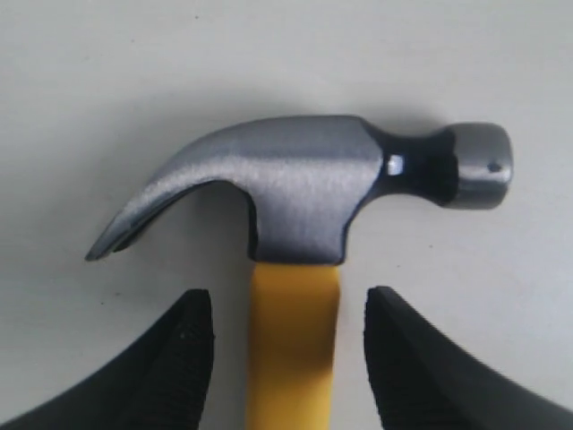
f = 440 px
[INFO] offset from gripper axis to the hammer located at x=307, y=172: right by 0.004 m and up by 0.043 m
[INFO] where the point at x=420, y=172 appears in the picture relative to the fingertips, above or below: above
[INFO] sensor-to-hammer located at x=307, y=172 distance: 0.105 m
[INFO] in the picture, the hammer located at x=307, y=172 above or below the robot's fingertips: above
